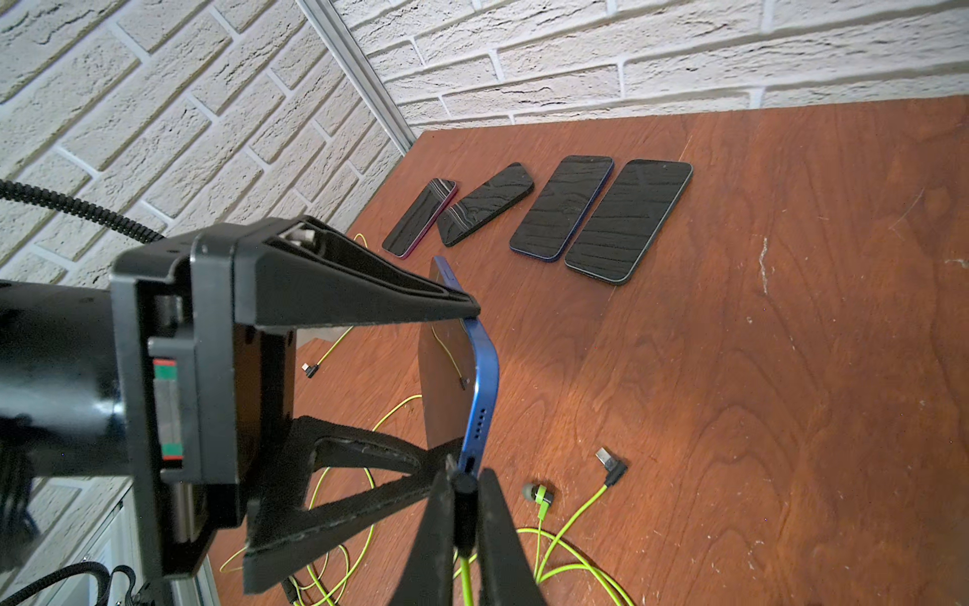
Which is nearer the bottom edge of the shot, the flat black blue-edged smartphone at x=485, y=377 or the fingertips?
The fingertips.
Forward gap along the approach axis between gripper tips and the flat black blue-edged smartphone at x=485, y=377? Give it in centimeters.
2.8 centimeters.
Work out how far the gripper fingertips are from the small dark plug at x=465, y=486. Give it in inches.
0.6 inches.
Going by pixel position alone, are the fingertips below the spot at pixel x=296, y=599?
No.
